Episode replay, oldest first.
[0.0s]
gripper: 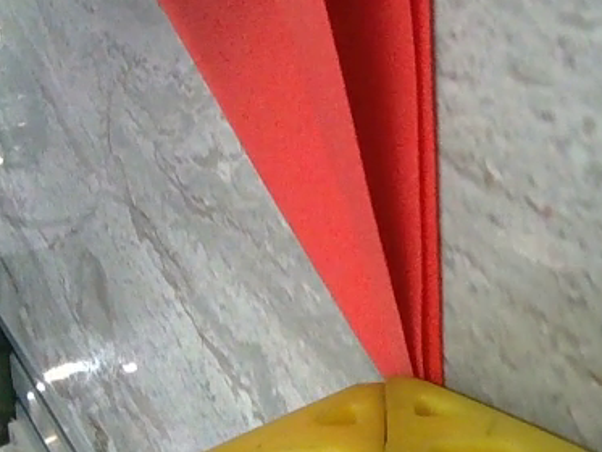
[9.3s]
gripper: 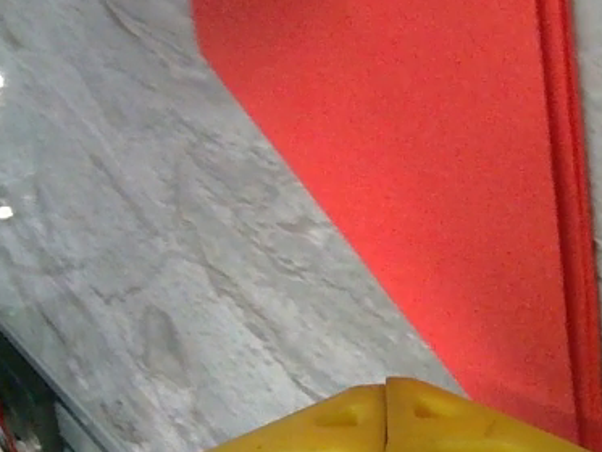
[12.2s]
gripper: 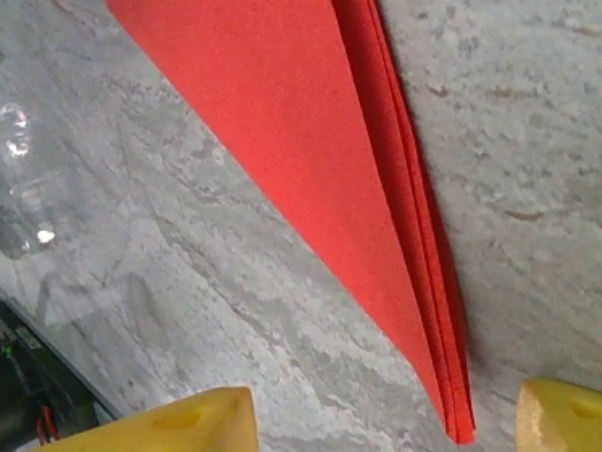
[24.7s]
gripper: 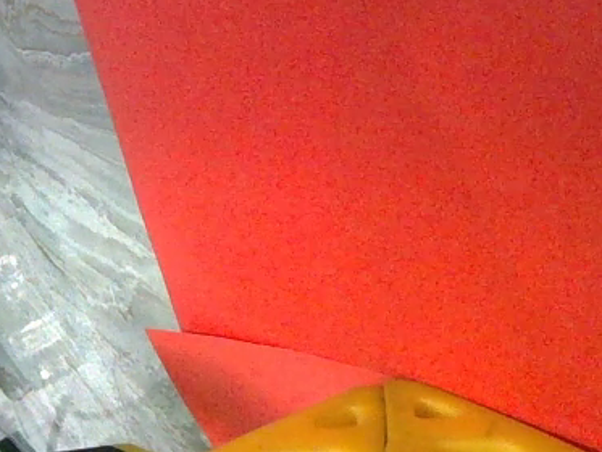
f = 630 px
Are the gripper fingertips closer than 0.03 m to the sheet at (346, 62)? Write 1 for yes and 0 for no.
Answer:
0
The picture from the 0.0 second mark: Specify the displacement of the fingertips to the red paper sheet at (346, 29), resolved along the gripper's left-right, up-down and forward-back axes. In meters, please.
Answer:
Should be 0.006 m left, 0.052 m up and 0.022 m forward.
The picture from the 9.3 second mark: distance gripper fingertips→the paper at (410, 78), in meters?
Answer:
0.054 m, roughly.
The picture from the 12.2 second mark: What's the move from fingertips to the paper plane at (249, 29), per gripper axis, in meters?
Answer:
0.025 m left, 0.047 m up and 0.047 m forward, gripper frame.
